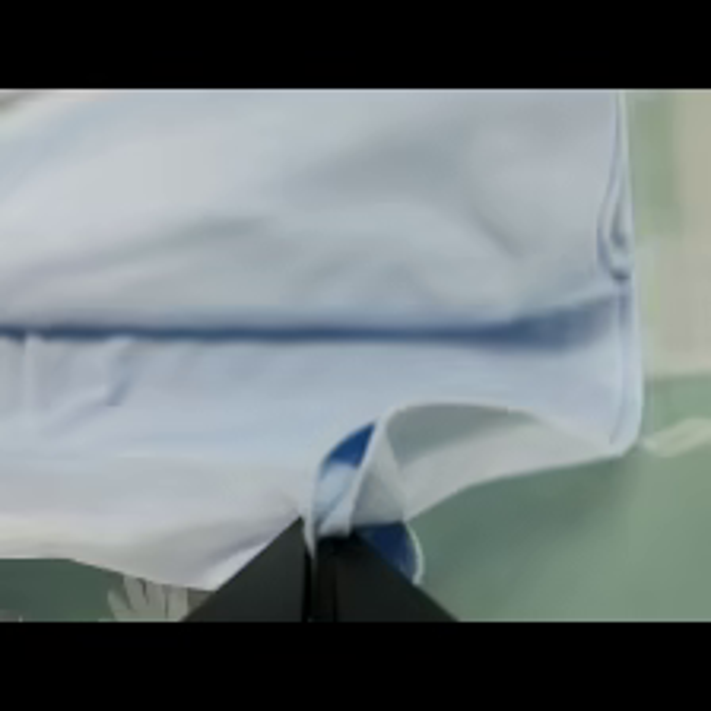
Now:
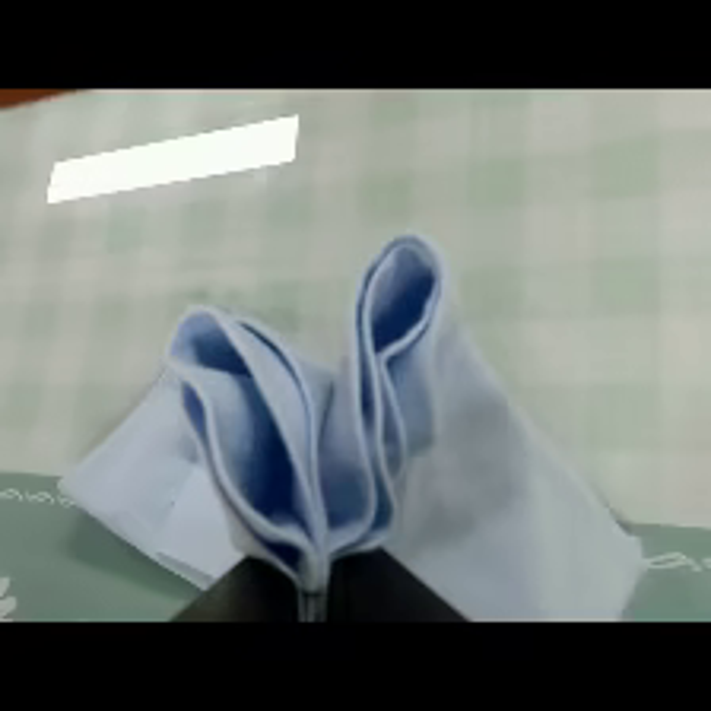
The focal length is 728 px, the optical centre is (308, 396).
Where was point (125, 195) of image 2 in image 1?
out of view
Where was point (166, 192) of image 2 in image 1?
out of view
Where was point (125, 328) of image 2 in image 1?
out of view
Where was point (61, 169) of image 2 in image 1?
out of view
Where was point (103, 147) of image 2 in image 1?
out of view
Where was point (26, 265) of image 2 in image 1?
out of view
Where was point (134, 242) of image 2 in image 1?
out of view
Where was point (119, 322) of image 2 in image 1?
out of view
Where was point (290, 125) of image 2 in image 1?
out of view
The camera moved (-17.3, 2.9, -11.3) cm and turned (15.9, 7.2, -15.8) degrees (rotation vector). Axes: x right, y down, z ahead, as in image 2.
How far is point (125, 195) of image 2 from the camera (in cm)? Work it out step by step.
Match in image 1: out of view, so can't triangulate
Depth ≈ 61.6 cm
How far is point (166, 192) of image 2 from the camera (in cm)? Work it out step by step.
Match in image 1: out of view, so can't triangulate
Depth ≈ 59.6 cm
